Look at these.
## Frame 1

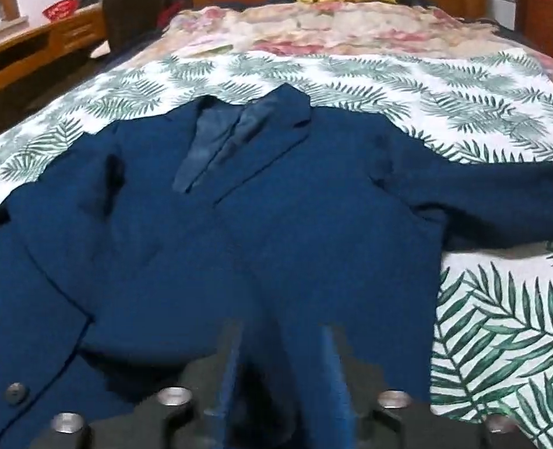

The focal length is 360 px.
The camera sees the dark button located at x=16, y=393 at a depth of 16 cm.
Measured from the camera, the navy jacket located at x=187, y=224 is 29 cm away.
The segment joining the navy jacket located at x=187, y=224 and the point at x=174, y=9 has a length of 160 cm.
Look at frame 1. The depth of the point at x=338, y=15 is 119 cm.
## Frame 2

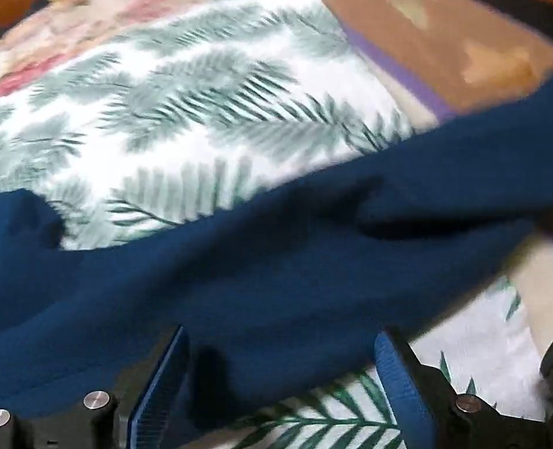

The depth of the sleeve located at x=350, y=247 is 15 cm.
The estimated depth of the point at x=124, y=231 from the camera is 21 cm.
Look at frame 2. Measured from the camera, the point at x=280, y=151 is 22 cm away.
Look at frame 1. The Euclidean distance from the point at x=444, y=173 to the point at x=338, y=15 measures 119 cm.
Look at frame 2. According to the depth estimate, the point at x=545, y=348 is 11 cm from the camera.
